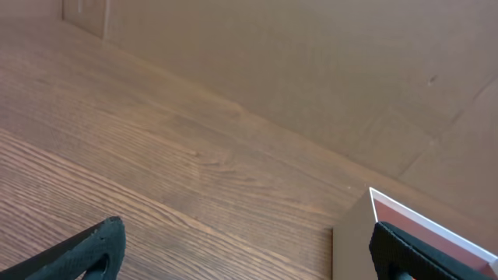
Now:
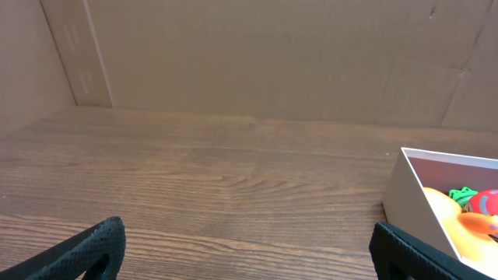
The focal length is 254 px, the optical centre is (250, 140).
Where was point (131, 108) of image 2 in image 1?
[122, 48]
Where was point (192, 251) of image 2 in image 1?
[147, 215]
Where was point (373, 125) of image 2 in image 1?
[345, 157]
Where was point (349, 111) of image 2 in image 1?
[329, 136]
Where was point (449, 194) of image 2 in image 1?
hidden
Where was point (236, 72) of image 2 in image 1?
[243, 58]
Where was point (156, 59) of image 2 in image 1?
[169, 10]
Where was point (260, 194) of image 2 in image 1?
[228, 182]
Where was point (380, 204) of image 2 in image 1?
[331, 229]
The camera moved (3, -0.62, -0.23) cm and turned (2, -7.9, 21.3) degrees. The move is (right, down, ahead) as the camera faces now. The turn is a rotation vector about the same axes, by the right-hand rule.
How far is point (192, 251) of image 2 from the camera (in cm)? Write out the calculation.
In image 1: (147, 215)
Lens distortion: small
Corrected for the turn = (147, 215) rotated by (-2, 7.9, -21.3) degrees = (218, 247)
Shift in x = 218 − 192 = 26 px
Pixels from centre = 218 − 250 = -32 px
Depth = (focal length × move right − pixels from centre × move ahead) / shift = (254 × 3 − (-32) × (-0.23)) / 26 = (762 − 7.36) / 26 = 754.64 / 26 = 29.0 cm
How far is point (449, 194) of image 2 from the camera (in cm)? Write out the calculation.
In image 1: hidden, so can't triangulate
Depth by eye ≈ 31.9 cm
